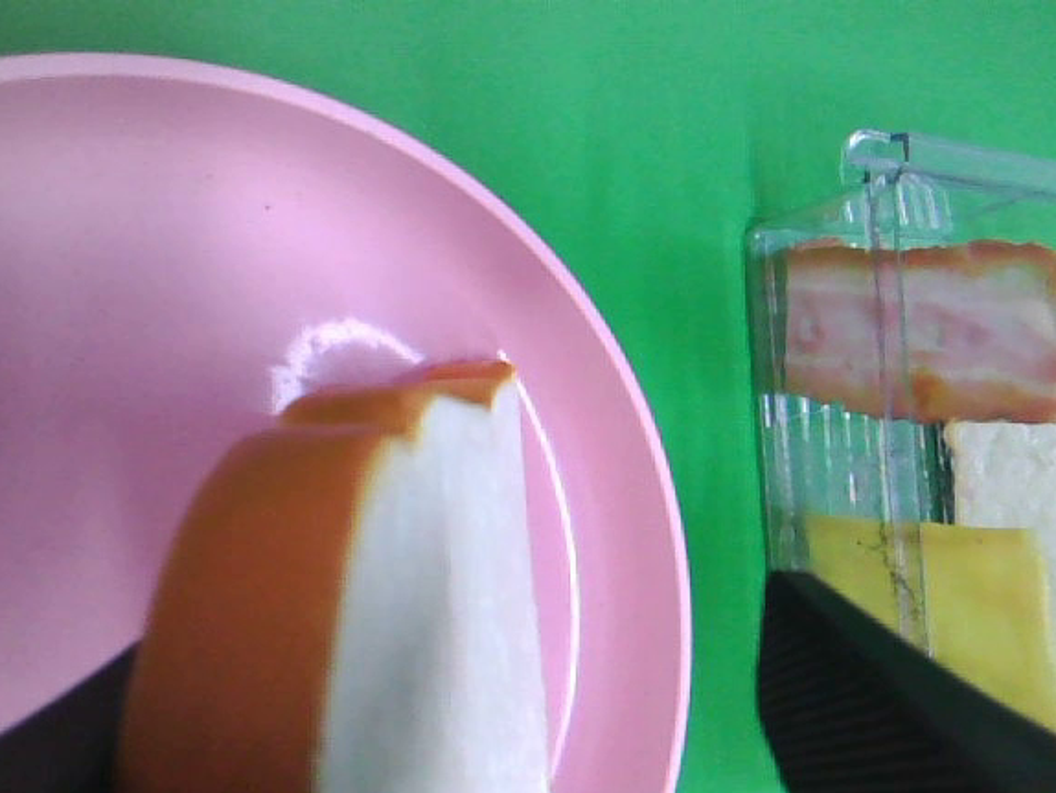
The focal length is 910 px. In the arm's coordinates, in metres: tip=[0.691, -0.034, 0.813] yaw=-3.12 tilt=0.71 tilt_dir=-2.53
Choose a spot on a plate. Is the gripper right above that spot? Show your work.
Plate: at (170, 243)
Where the gripper would land: (276, 558)
Offset right in the picture: about -0.023 m
Offset up in the picture: about 0.060 m
Picture right, in the arm's axes = (cos(yaw), sin(yaw)) = (cos(-3.12), sin(-3.12)) = (-1.000, -0.022)
Picture up, in the arm's axes = (-sin(yaw), cos(yaw)) = (0.022, -1.000)
Move = offset right * picture right + offset up * picture up = -0.023 * (-1.000, -0.022) + 0.060 * (0.022, -1.000) = (0.024, -0.059) m
Target = tip + move = (0.691, -0.034) + (0.024, -0.059) = (0.715, -0.093) m
Length of the move = sqrt(0.024^2 + (-0.059)^2) = 0.064 m
Lined up (within 0.02 m)? 0.064 >= 0.02, so no
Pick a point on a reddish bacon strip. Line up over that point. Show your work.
Reddish bacon strip: at (992, 313)
Where the gripper would land: (276, 558)
Offset right in the picture: about 0.146 m
Offset up in the picture: about 0.055 m
Picture right, in the arm's axes = (cos(yaw), sin(yaw)) = (cos(-3.12), sin(-3.12)) = (-1.000, -0.022)
Picture up, in the arm's axes = (-sin(yaw), cos(yaw)) = (0.022, -1.000)
Move = offset right * picture right + offset up * picture up = 0.146 * (-1.000, -0.022) + 0.055 * (0.022, -1.000) = (-0.145, -0.058) m
Target = tip + move = (0.691, -0.034) + (-0.145, -0.058) = (0.546, -0.092) m
Length of the move = sqrt((-0.145)^2 + (-0.058)^2) = 0.156 m
Lined up before moving (within 0.02 m)? 0.156 >= 0.02, so no
